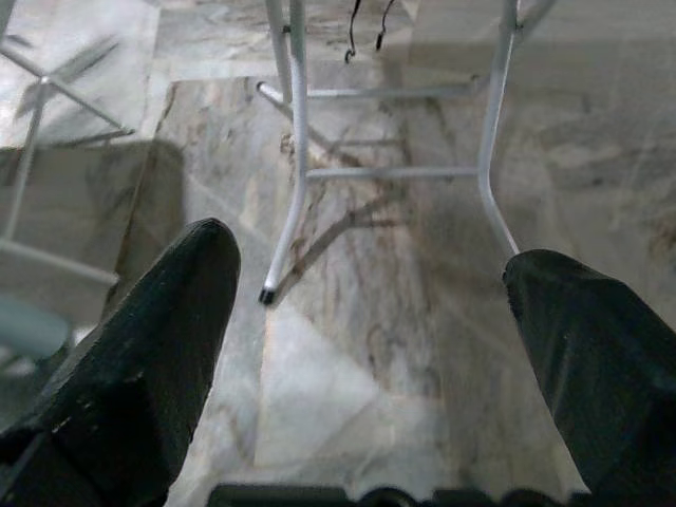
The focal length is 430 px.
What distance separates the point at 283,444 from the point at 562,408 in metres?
0.694

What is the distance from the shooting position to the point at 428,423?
0.714 meters

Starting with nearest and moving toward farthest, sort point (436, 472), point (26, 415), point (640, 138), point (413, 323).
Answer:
point (26, 415)
point (436, 472)
point (413, 323)
point (640, 138)

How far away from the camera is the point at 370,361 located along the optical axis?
0.765 metres

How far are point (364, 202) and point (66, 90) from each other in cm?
66.6

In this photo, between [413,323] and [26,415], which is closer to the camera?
[26,415]

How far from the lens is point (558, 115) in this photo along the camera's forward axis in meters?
1.039

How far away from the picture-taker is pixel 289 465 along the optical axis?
0.685 metres

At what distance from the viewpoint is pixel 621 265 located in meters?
0.844

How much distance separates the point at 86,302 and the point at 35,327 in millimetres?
104

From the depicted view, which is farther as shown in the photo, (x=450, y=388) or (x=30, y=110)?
(x=30, y=110)

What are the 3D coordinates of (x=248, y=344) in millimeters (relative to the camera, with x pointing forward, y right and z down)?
(778, -159, 169)

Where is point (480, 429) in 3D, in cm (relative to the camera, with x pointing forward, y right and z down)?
(70.7, 23.3, 29.3)

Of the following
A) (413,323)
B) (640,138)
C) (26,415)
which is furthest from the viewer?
(640,138)

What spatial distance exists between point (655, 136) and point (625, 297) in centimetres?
119.6

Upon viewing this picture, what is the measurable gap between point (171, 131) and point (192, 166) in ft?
0.410

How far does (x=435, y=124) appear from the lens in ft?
3.382

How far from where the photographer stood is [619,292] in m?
0.074

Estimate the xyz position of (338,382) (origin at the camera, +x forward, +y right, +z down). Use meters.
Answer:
(0.746, 0.002, 0.228)

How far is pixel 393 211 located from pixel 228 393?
1.566 feet

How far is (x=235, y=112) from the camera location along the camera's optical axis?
41.36 inches

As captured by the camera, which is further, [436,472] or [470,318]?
[470,318]

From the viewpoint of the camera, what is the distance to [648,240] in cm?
87.1
